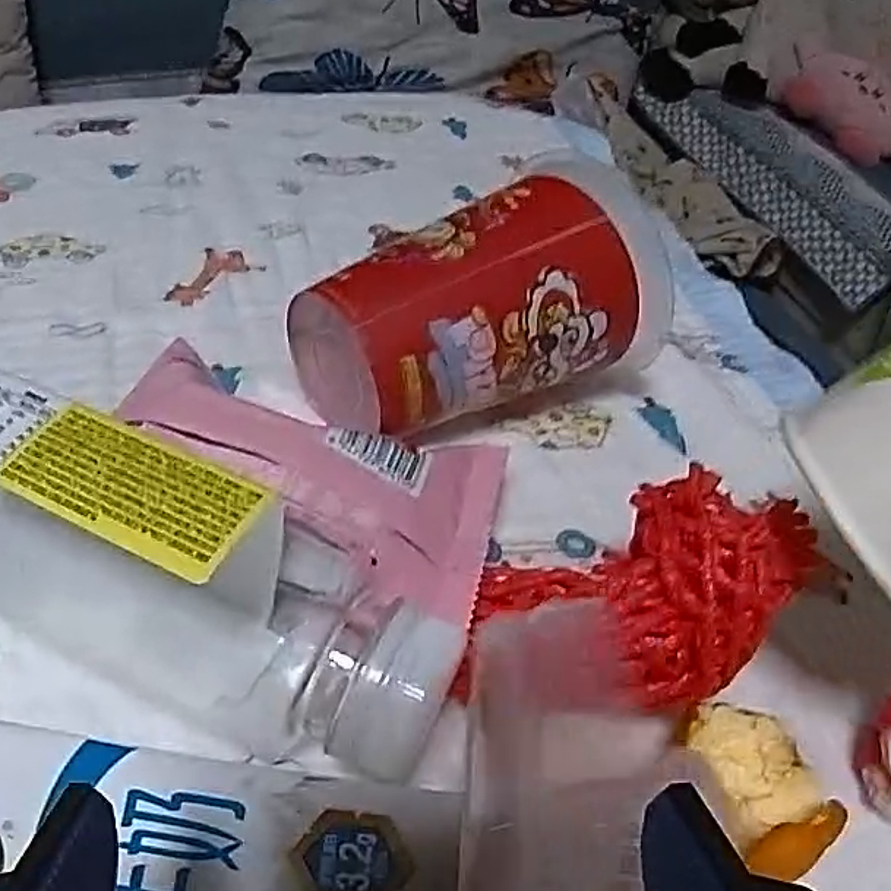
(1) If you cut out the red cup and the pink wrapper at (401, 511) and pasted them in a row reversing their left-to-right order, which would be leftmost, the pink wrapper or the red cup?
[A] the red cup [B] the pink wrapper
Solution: A
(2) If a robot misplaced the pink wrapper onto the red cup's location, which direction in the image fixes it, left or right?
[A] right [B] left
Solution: B
